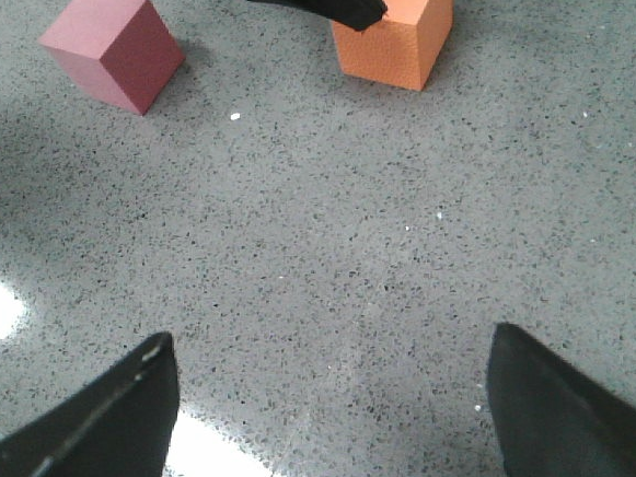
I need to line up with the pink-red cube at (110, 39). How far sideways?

Left: 15 cm.

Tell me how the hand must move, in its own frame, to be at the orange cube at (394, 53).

Right: 4 cm, then up: 5 cm, then forward: 26 cm.

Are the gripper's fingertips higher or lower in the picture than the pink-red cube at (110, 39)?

Lower.

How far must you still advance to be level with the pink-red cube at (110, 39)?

28 cm.

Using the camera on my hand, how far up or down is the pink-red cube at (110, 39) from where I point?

Up: 6 cm.

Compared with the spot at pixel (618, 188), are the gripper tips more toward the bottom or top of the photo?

Bottom.

